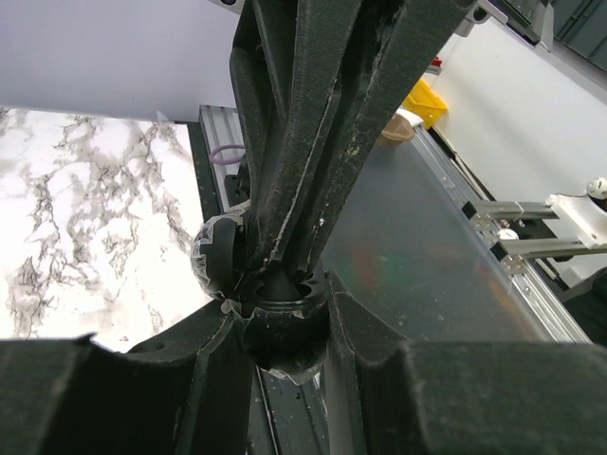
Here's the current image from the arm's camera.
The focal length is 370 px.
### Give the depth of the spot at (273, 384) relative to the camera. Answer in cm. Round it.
42 centimeters or so.

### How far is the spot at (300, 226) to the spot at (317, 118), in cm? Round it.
approx 3 centimeters

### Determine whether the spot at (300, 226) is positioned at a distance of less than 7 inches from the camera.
Yes

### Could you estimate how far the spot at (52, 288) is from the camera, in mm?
414 millimeters from the camera.

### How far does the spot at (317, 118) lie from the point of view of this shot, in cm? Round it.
Around 8 centimeters.

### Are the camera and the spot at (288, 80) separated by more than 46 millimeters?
Yes

